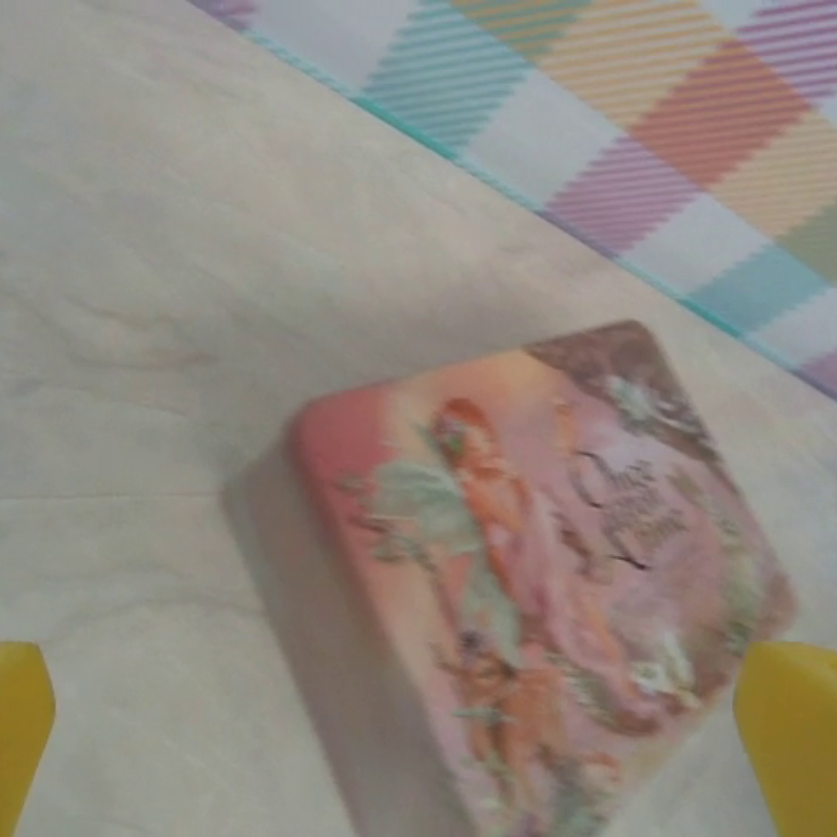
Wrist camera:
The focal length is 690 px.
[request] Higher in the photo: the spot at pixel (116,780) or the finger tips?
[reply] the finger tips
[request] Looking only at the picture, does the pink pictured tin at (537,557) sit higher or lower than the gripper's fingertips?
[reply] higher
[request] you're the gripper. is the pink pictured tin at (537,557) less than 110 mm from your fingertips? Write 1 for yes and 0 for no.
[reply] 0
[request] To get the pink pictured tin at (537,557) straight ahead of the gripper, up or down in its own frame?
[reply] down
